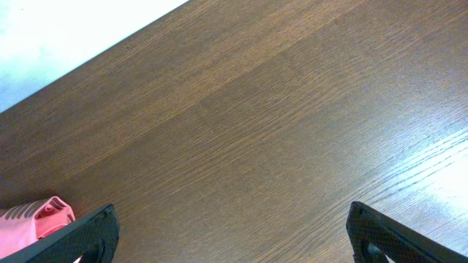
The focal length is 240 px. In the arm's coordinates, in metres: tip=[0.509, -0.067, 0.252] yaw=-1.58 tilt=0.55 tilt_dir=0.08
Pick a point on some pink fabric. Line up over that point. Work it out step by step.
Pink fabric: at (31, 220)
Where the gripper would land: (242, 171)
Error right in the picture: about -0.272 m
Error up in the picture: about -0.065 m
Picture right, in the arm's axes = (cos(yaw), sin(yaw)) = (cos(-1.58), sin(-1.58)) = (-0.009, -1.000)
Picture up, in the arm's axes = (-sin(yaw), cos(yaw)) = (1.000, -0.009)
Move = error right * picture right + error up * picture up = -0.272 * (-0.009, -1.000) + (-0.065) * (1.000, -0.009) = (-0.063, 0.273) m
Goal = tip + move = (0.509, -0.067) + (-0.063, 0.273) = (0.446, 0.206) m
Distance to move = sqrt((-0.063)^2 + 0.273^2) = 0.280 m
Already lined up (within 0.02 m)? 0.280 >= 0.02, so no
